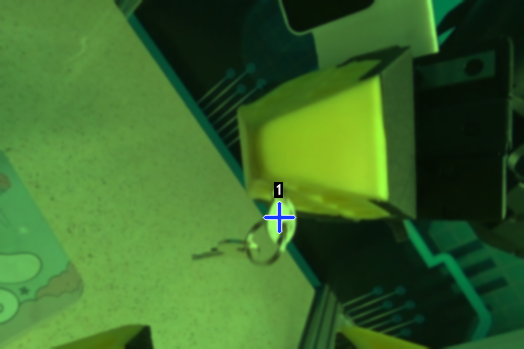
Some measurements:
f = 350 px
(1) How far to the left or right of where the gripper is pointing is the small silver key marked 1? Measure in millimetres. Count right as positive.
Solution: +11
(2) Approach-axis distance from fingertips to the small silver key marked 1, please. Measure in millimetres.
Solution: 27
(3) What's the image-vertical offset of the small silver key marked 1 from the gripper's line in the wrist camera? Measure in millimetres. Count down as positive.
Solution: -24
